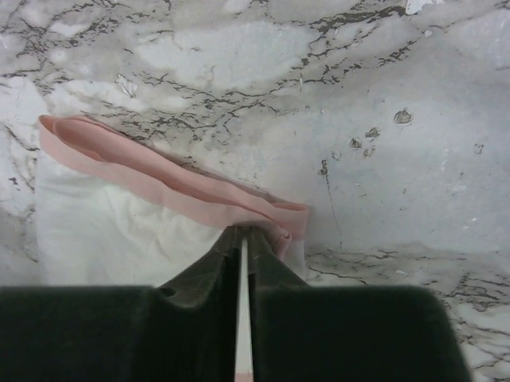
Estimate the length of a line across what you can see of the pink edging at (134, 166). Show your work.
Real size ≈ 14.5 cm
Edges: (41, 129), (303, 235)
Size in the image = √((303 − 41)² + (235 − 129)²) = 283 px
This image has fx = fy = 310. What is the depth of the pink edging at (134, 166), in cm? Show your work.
Distance from the camera = focal length × real size / size in the image = 310 × 14.5 / 283 = 15.9 cm
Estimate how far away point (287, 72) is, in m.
0.12
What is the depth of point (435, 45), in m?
0.10
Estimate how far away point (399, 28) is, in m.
0.10
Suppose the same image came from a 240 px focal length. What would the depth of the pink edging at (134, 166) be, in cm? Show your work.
Distance from the camera = focal length × real size / size in the image = 240 × 14.5 / 283 = 12.3 cm
